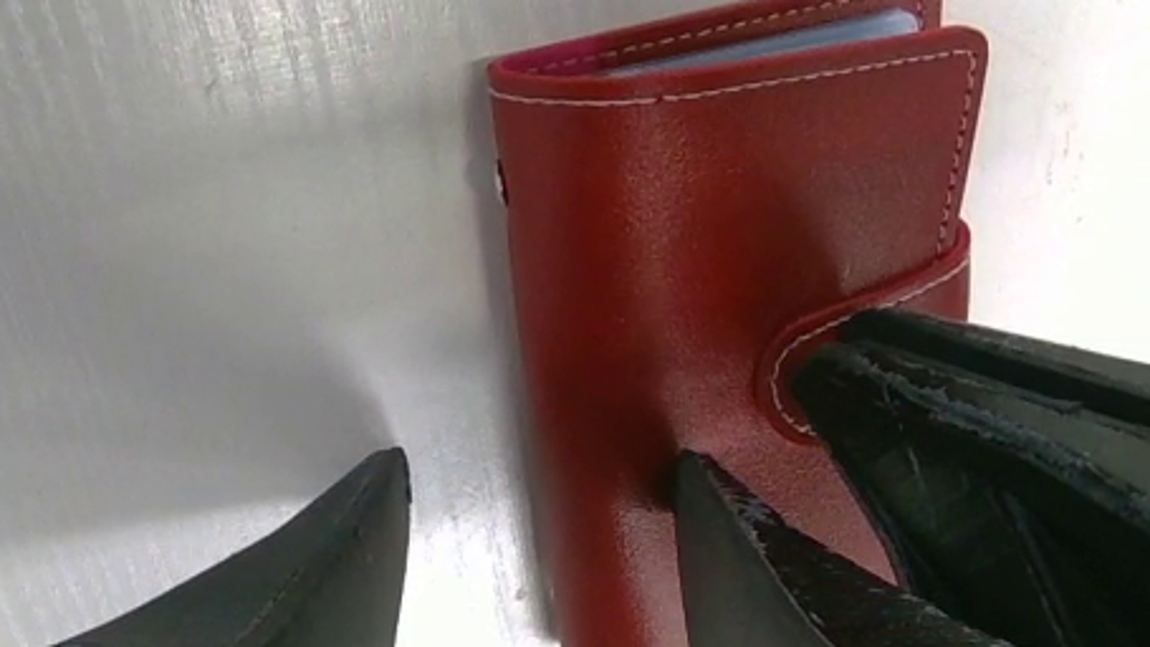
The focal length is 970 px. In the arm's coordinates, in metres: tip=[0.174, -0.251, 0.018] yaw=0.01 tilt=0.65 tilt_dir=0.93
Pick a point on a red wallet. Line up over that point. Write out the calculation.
Red wallet: at (731, 178)
Where the gripper would land: (492, 438)
Gap right in the image ≈ 0.027 m
Gap up in the image ≈ 0.045 m
Image right, in the arm's axes = (cos(yaw), sin(yaw)) = (cos(0.01), sin(0.01)) = (1.000, 0.010)
Image up, in the arm's axes = (-sin(yaw), cos(yaw)) = (-0.010, 1.000)
Move = gap right × image right + gap up × image up = 0.027 × (1.000, 0.010) + 0.045 × (-0.010, 1.000) = (0.027, 0.045) m
Target = tip + move = (0.174, -0.251) + (0.027, 0.045) = (0.201, -0.206) m
Length of the move = √(0.027² + 0.045²) = 0.052 m
Already lined up (within 0.02 m)? 0.052 ≥ 0.02, so no
